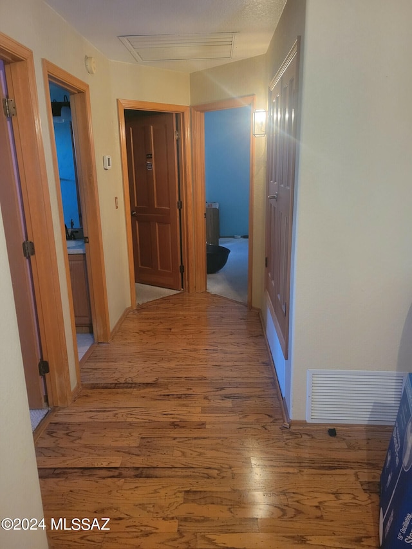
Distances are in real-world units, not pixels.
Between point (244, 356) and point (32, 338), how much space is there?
1.56 m

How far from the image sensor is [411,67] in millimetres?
1811

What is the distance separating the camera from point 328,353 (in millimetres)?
2158

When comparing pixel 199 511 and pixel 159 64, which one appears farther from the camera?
pixel 159 64

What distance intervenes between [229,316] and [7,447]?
115 inches

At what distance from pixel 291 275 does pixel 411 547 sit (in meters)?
1.25

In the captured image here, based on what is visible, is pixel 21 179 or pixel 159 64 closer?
pixel 21 179

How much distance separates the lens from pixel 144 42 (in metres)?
3.09

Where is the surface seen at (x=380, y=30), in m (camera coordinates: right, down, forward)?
(0.79, -1.10, 1.79)

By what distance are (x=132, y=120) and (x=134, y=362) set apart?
2929 millimetres

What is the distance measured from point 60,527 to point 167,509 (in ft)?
1.49

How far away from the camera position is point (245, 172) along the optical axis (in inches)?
295

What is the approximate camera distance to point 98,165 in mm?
3195

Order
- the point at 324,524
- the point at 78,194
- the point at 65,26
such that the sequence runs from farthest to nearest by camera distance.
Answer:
the point at 78,194 → the point at 65,26 → the point at 324,524

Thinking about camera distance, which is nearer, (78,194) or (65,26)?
(65,26)

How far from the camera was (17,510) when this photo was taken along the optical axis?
119cm

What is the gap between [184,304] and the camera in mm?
4324

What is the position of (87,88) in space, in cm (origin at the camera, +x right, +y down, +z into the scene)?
(-88, -138, 294)

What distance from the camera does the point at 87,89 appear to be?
9.59 ft

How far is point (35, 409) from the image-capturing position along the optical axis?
8.16 ft

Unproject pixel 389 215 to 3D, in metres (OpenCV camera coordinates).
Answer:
(0.91, -0.29, 1.97)

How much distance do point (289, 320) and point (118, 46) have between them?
255 cm

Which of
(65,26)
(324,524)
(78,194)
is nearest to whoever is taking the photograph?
(324,524)
